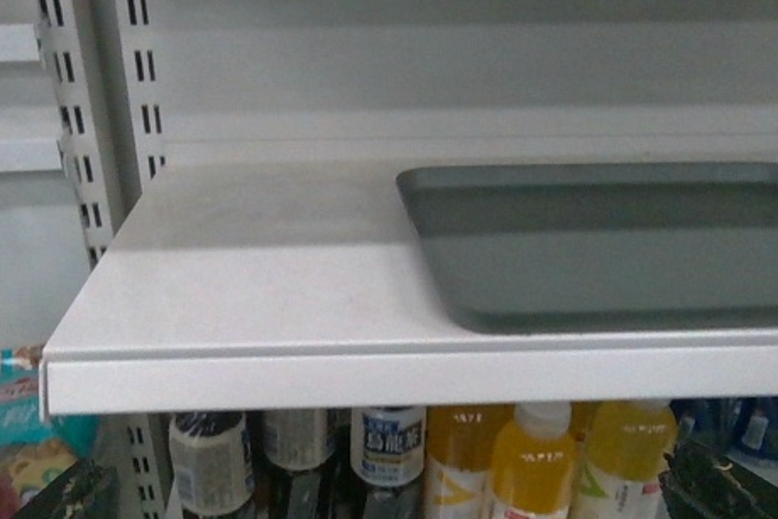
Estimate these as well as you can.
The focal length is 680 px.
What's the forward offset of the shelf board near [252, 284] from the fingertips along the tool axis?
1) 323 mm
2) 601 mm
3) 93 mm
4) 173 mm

1)

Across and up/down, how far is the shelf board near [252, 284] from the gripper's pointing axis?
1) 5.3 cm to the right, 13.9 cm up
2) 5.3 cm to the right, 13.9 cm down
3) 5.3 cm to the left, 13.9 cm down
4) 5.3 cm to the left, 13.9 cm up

3)

